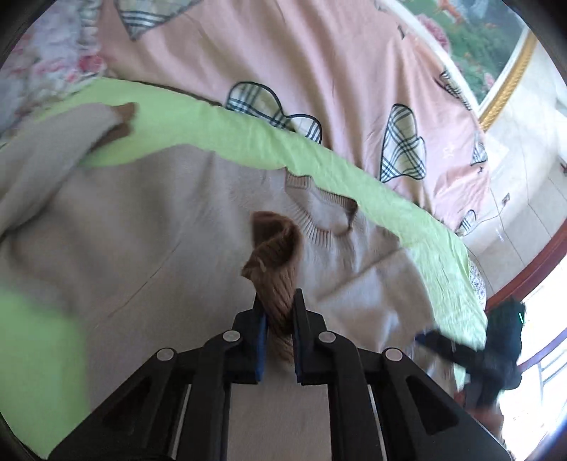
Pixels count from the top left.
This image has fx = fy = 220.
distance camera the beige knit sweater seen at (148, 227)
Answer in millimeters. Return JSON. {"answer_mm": 162}
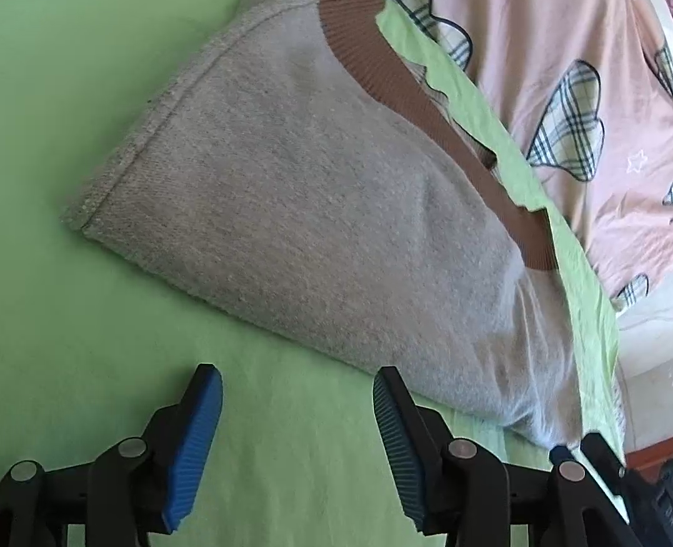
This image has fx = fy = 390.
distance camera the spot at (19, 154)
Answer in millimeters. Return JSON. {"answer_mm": 89}
